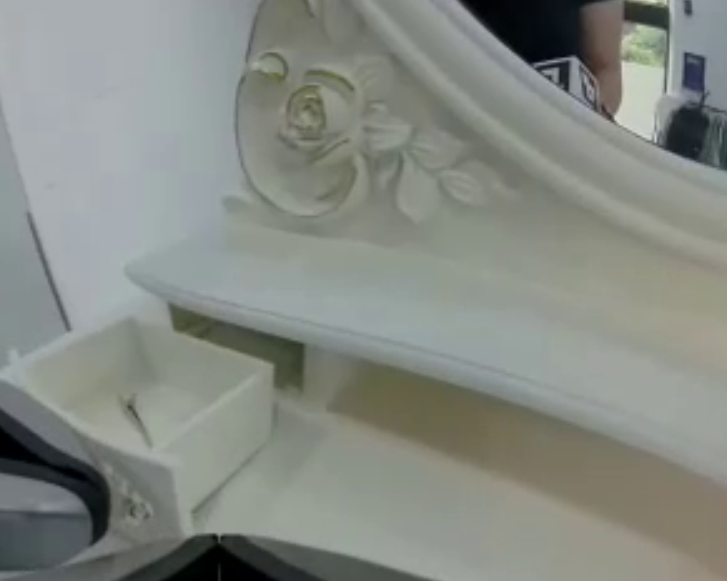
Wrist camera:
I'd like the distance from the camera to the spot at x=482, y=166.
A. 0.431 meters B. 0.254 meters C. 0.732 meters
B
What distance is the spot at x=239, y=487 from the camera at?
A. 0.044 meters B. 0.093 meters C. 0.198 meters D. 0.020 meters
C
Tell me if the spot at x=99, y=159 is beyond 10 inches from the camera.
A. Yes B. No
A
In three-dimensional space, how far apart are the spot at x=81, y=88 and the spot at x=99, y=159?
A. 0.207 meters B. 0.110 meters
B
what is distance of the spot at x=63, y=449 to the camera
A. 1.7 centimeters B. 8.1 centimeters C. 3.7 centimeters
B
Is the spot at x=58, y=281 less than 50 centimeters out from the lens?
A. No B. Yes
A
